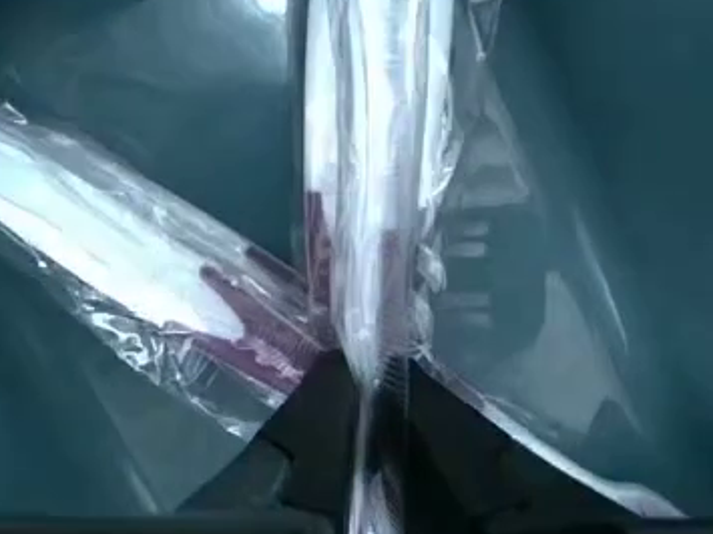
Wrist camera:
- Figure out the depth difference between the surface at (525, 55) and the closer surface at (436, 464)
- 5.2 centimeters
- Roughly how far is the surface at (436, 464) from the surface at (302, 119) in the actual scene?
- 7.3 centimeters
- What's the depth to the surface at (274, 446)?
- 7.1 centimeters
- Range to the surface at (235, 328)?
- 12.3 centimeters
- Measure the surface at (235, 328) to the surface at (274, 446), straight line.
- 5.5 centimeters
- what is distance of the surface at (248, 43) to the camera
- 12.0 centimeters
- distance camera the surface at (302, 119)
- 12.1 centimeters
